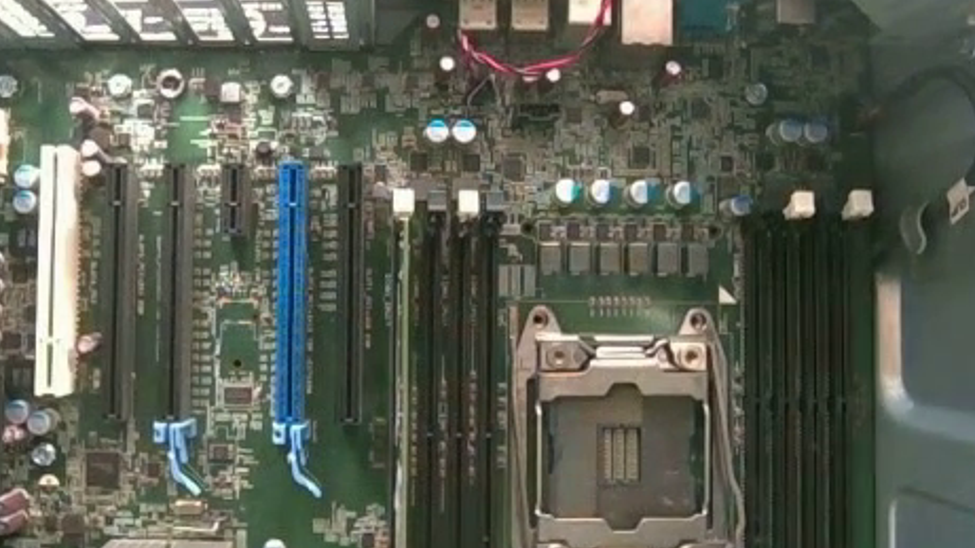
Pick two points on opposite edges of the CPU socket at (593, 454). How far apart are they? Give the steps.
True span ≈ 7.4 cm
Edge pixels: (512, 453), (724, 456)
Apparent span = √((724 - 512)² + (456 - 453)²) = 212 px
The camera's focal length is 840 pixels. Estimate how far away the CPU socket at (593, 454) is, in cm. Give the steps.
Depth = focal length · true span / apparent span = 840 · 7.4 / 212 = 29.3 cm
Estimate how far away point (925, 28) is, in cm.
24.6
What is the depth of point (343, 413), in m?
0.287
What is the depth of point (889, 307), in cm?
29.2
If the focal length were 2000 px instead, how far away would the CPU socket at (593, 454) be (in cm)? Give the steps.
Depth = focal length · true span / apparent span = 2000 · 7.4 / 212 = 69.8 cm
